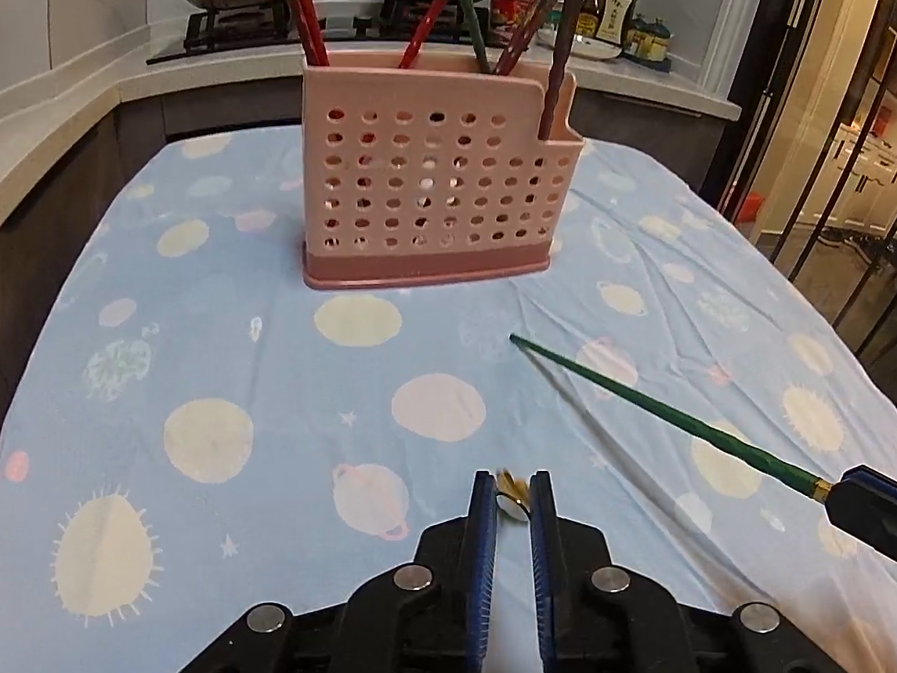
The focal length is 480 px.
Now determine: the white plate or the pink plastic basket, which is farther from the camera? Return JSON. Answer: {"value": "white plate"}
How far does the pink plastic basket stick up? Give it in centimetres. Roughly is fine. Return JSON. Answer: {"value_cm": 14}
